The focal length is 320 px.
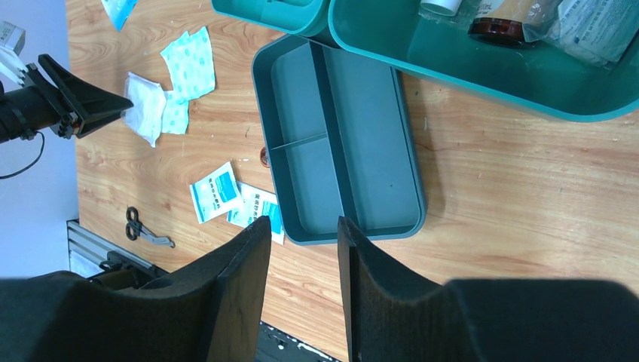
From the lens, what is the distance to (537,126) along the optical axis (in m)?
0.242

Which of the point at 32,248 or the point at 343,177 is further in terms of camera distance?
the point at 32,248

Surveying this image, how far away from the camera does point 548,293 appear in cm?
3.2

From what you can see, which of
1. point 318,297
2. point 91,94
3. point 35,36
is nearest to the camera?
point 318,297

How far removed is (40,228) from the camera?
71.7cm

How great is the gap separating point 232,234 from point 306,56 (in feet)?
0.827

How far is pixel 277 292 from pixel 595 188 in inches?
13.22

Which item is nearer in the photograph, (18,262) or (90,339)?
(90,339)

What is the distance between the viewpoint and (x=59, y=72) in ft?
1.466

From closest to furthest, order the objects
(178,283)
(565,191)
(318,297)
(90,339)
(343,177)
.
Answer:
(90,339)
(178,283)
(565,191)
(343,177)
(318,297)

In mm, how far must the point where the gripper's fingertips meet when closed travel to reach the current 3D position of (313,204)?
212

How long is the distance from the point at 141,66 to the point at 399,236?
1.611 ft

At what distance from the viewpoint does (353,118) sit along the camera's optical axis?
321mm

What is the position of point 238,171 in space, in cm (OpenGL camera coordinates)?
(-10.2, 1.0, -42.5)

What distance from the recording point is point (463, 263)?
0.927 feet

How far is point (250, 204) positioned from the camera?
1.356 feet

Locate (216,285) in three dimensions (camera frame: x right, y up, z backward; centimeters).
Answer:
(-2.2, -2.3, -7.1)

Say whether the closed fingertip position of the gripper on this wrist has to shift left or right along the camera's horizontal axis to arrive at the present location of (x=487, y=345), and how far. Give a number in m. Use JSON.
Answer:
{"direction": "right", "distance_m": 0.022}

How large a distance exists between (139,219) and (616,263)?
25.05 inches

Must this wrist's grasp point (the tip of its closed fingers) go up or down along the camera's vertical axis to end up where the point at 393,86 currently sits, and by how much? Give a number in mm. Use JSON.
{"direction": "up", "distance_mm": 104}

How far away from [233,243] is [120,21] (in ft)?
1.984

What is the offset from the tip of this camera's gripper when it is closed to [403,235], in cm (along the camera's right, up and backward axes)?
(8.1, -2.9, -13.1)

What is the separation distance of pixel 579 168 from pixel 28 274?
0.987 meters

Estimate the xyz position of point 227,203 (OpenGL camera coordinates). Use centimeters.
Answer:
(-12.0, -3.2, -43.4)

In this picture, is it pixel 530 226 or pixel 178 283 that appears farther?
pixel 530 226

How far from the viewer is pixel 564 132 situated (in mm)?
234

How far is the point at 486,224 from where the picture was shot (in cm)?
26.9
